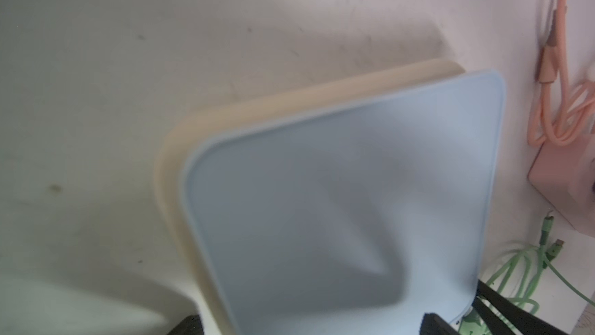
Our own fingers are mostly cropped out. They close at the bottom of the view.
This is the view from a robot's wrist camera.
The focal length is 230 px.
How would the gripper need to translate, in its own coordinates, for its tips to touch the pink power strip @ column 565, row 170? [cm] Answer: right by 20.2 centimetres, then up by 2.3 centimetres, then forward by 10.9 centimetres
